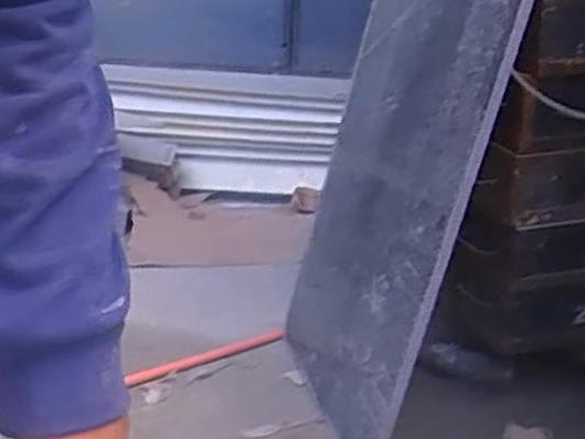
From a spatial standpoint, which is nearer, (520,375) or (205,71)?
(520,375)

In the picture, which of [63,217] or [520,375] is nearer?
[63,217]

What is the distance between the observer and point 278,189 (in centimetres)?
254.4

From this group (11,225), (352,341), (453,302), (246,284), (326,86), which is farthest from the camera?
(326,86)

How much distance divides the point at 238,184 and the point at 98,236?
7.318ft

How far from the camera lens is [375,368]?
4.278ft

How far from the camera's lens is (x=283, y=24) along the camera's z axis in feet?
9.298

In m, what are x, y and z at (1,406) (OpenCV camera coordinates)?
(-0.132, 0.085, 0.366)

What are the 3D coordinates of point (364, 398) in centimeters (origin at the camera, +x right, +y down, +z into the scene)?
(12.4, 30.4, 133.1)

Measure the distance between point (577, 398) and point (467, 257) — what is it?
338 millimetres

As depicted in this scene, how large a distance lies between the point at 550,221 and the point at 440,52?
37.9 cm

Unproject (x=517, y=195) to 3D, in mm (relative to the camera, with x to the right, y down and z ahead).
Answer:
(403, -43, 1381)

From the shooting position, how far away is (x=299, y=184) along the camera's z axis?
99.87 inches

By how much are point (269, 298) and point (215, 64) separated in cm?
131.5

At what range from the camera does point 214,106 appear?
279.5cm

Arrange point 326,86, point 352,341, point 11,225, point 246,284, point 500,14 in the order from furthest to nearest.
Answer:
point 326,86 > point 246,284 > point 352,341 > point 500,14 > point 11,225

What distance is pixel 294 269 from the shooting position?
1836 mm

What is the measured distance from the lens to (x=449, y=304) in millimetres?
1613

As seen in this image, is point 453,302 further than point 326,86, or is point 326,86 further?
point 326,86

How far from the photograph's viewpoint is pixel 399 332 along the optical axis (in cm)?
125.7

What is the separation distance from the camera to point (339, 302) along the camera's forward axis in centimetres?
150.3

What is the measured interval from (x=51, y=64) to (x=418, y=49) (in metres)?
1.064

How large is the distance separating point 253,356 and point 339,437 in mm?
374
